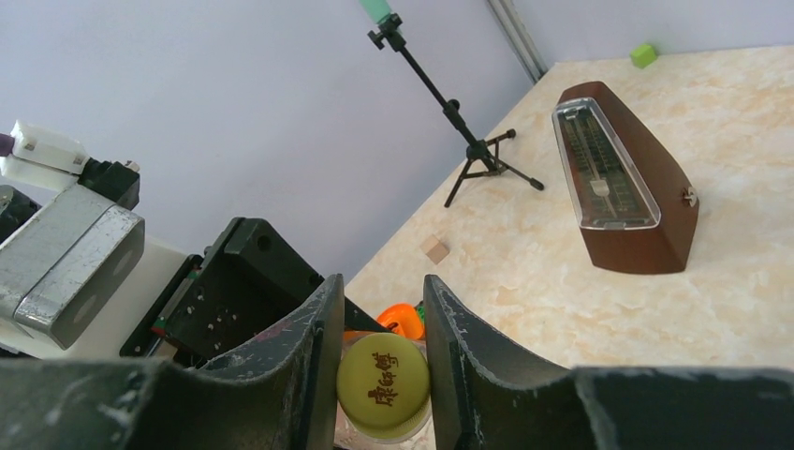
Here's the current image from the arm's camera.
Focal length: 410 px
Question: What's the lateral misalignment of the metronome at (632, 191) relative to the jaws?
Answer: Right 22.2 cm.

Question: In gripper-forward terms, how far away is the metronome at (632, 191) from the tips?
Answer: About 18.4 cm.

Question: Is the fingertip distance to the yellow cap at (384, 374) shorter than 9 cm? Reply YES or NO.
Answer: YES.

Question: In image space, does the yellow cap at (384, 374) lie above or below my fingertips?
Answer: Below.

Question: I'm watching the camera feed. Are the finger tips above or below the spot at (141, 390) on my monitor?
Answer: Above.

